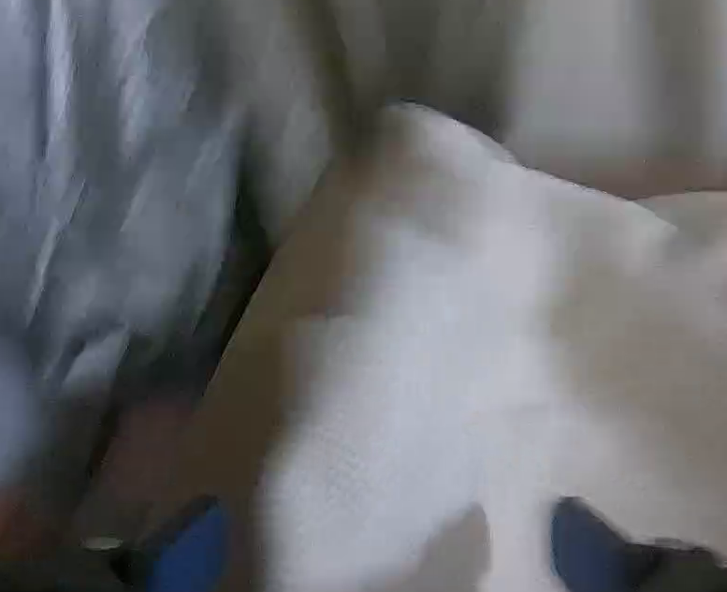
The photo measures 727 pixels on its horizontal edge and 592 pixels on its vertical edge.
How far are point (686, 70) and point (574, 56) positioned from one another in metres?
0.128

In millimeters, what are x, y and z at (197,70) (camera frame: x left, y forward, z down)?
(219, 883, -302)

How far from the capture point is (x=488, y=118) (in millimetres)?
866

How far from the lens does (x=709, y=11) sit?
0.639 m

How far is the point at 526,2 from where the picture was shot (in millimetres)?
727

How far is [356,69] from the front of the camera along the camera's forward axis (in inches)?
42.94

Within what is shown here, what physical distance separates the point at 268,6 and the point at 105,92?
0.261 meters

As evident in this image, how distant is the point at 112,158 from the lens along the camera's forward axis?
798mm

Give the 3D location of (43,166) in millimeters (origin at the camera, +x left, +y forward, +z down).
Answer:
(359, 724, -153)

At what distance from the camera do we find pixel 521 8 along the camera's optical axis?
2.417ft

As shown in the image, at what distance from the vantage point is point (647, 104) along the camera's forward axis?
750 millimetres

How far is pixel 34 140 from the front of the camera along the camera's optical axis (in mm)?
714

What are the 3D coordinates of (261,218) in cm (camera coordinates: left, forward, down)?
(14.7, 100.7, -11.3)

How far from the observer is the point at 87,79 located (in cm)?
75.1
